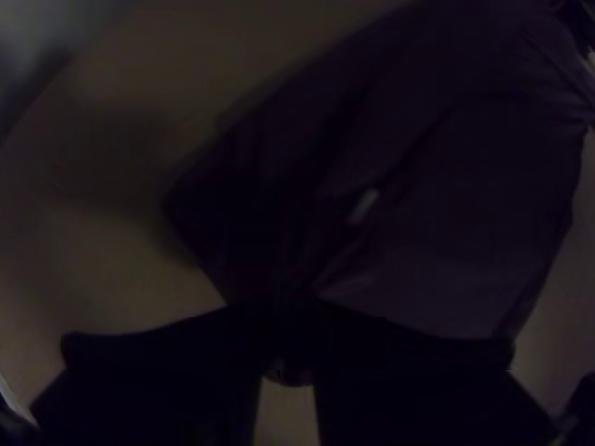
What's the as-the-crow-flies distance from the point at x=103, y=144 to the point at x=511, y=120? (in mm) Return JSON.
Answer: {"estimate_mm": 328}
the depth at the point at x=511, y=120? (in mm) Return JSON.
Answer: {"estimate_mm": 188}
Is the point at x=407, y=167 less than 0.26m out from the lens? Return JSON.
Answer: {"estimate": true}
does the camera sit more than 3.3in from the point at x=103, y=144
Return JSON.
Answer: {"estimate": true}
